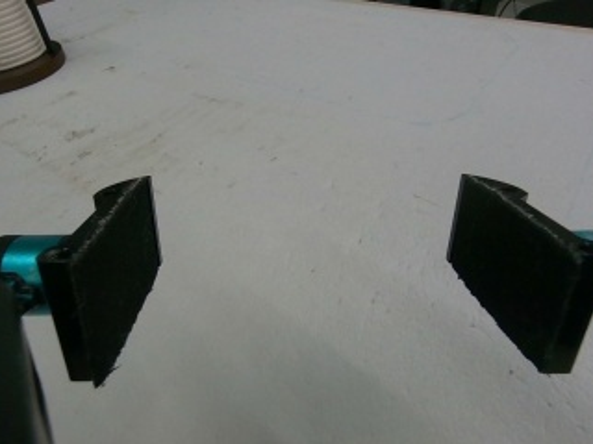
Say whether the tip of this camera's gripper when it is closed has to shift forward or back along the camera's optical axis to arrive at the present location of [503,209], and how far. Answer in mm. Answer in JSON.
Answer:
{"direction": "back", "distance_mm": 22}

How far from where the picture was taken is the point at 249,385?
0.142m

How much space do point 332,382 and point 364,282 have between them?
46 millimetres

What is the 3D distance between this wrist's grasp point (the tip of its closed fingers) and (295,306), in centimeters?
6.0

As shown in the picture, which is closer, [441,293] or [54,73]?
[441,293]

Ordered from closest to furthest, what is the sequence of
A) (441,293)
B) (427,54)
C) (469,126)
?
(441,293) < (469,126) < (427,54)

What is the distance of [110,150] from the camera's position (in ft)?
0.845

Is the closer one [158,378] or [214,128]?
[158,378]

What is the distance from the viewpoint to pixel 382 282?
0.565ft

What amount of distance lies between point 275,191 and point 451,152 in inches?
4.10

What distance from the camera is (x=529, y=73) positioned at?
0.987 feet

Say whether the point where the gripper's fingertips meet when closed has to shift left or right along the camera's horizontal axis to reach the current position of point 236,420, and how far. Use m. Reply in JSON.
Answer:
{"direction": "left", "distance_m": 0.022}

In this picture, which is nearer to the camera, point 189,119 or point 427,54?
point 189,119

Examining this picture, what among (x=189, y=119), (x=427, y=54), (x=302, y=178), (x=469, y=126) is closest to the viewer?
(x=302, y=178)

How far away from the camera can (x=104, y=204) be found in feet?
0.287

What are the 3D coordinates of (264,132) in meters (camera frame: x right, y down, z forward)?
(-0.022, -0.059, 0.263)

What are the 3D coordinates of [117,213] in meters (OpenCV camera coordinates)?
(-0.039, -0.002, 0.085)

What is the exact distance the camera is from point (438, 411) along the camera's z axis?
0.134 m

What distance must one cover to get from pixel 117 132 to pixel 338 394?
0.229 metres

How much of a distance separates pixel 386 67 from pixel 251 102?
0.113 meters

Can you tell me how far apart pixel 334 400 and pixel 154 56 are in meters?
0.350

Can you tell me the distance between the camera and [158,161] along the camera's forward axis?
0.804 ft

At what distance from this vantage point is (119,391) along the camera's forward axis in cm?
14.2

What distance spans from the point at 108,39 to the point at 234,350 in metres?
0.398

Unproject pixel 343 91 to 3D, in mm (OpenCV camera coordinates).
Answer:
(34, -96, 297)

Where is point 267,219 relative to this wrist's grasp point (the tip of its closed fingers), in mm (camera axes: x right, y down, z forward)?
(-17, -8, 90)

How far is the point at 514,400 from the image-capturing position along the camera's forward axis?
0.136 meters
